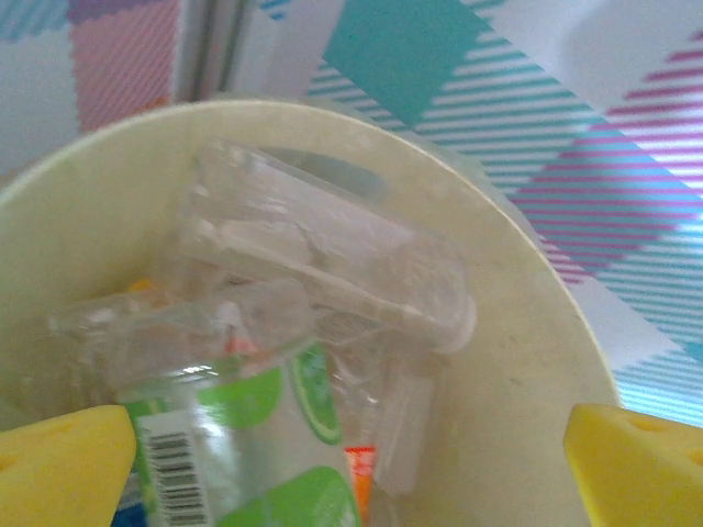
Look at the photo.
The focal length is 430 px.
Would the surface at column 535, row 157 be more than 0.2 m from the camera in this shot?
Yes

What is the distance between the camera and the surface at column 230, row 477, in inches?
4.5 in

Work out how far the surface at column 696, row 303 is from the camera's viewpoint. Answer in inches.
11.7 in

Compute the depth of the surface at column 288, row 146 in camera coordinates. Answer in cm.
22.1 cm

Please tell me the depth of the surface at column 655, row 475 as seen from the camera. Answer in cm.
6.8 cm

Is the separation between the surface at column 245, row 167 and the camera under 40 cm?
Yes

